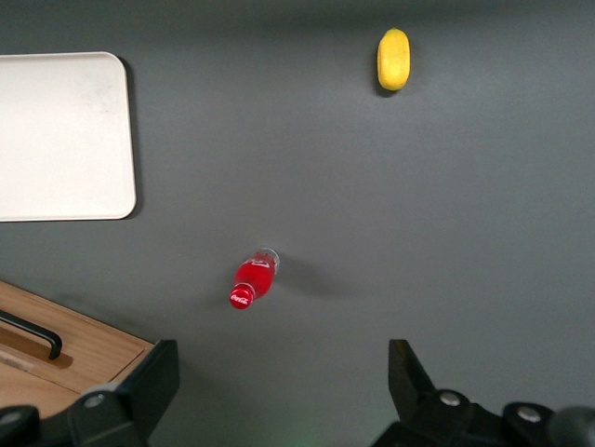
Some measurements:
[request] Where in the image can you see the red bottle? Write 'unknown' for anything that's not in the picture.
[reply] <253, 280>
